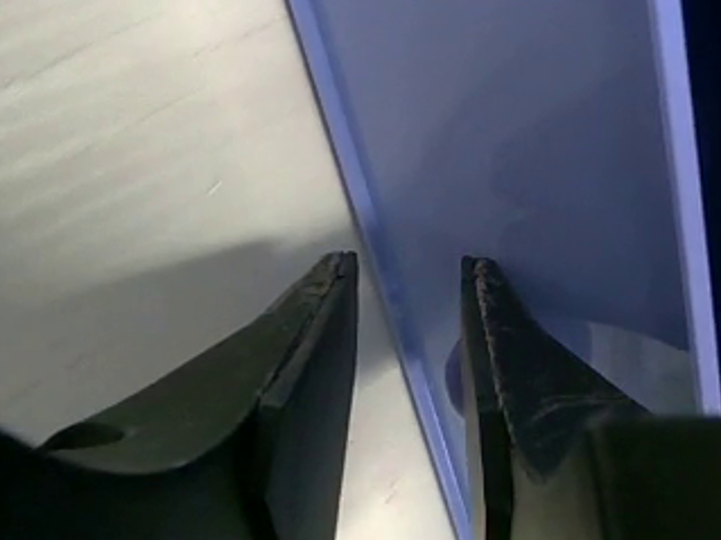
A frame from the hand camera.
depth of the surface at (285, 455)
The range from the camera to the surface at (285, 455) is 9.4 centimetres.
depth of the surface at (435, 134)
The range from the camera to the surface at (435, 134) is 13.8 centimetres.
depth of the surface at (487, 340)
The range from the camera to the surface at (487, 340) is 10.5 centimetres.
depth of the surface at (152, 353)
The range from the camera to the surface at (152, 353) is 15.5 centimetres.
